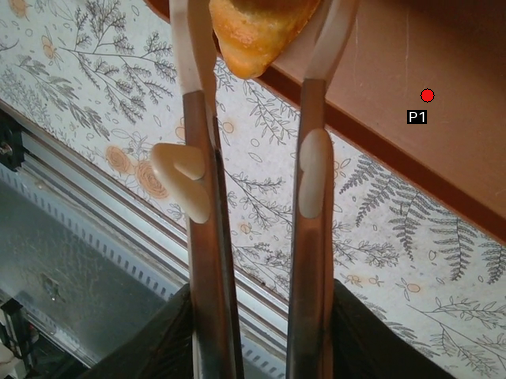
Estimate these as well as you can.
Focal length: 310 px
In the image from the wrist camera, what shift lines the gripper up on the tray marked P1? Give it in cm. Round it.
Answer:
Right 8 centimeters / up 5 centimeters.
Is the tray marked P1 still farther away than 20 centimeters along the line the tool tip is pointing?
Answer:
No.
